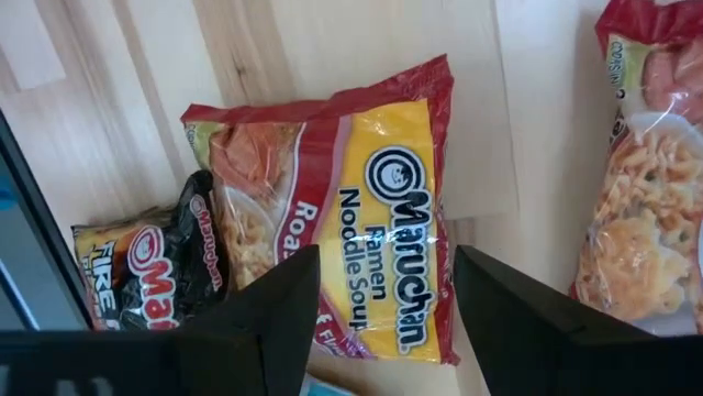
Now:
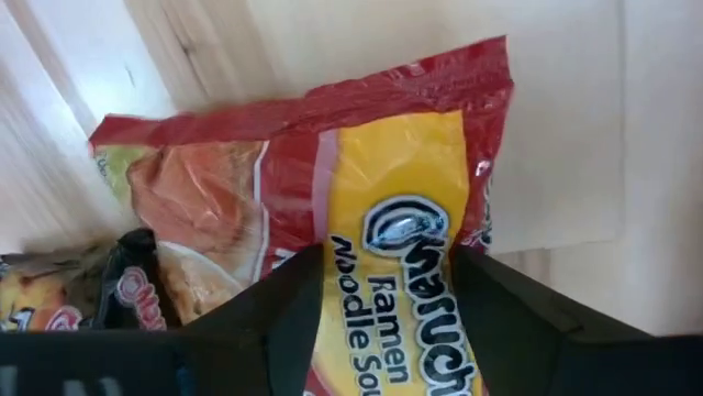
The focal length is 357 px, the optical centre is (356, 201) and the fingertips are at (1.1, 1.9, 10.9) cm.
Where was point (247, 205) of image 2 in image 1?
[287, 162]
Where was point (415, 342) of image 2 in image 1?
[392, 270]
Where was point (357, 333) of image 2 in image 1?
[353, 264]
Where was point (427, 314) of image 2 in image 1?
[402, 251]
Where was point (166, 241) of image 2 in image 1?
[227, 186]
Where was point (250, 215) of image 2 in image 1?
[287, 169]
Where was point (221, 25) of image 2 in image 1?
[265, 58]
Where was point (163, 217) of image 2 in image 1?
[228, 169]
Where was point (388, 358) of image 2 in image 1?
[373, 279]
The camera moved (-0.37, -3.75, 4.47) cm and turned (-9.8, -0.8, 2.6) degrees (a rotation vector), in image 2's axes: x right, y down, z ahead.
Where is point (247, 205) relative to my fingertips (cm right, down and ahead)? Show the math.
In image 1: (287, 162)
Lens distortion: small
With the camera's turn undone = (287, 162) rotated by (9.8, 0.8, -2.6) degrees = (287, 102)
Parallax in y = 102 - 205 = -103 px
Pixels from centre = 102 - 201 = -99 px
Depth = (focal length * move down - pixels from centre * move ahead) / parallax = (357 * (-3.75) - (-99) * 4.47) / (-103) = (-1338.75 - (-442.53)) / (-103) = -896.22 / (-103) = 8.7 cm
Right of the camera = (x - centre x) * depth / focal length = (247 - 356) * 8.7 / 357 = -2.7 cm
Down from the camera = (y - centre y) * depth / focal length = (205 - 201) * 8.7 / 357 = 0.1 cm
Offset = (right, down, depth) - fingertips = (-2.7, 0.1, 8.7) - (1.1, 1.9, 10.9) = (-3.8, -1.8, -2.2) cm
Would the fingertips close on that exact spot? no
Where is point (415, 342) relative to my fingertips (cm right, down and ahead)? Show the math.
In image 1: (392, 270)
Lens distortion: small
With the camera's turn undone = (392, 270) rotated by (9.8, 0.8, -2.6) degrees = (398, 206)
Parallax in y = 206 - 342 = -136 px
Pixels from centre = 206 - 201 = 5 px
Depth = (focal length * move down - pixels from centre * move ahead) / parallax = (357 * (-3.75) - 5 * 4.47) / (-136) = (-1338.75 - 22.35) / (-136) = -1361.1 / (-136) = 10.0 cm
Right of the camera = (x - centre x) * depth / focal length = (415 - 356) * 10.0 / 357 = 1.7 cm
Down from the camera = (y - centre y) * depth / focal length = (342 - 201) * 10.0 / 357 = 3.9 cm
Offset = (right, down, depth) - fingertips = (1.7, 3.9, 10.0) - (1.1, 1.9, 10.9) = (0.6, 2.0, -0.9) cm
Would the fingertips close on that exact spot? maybe
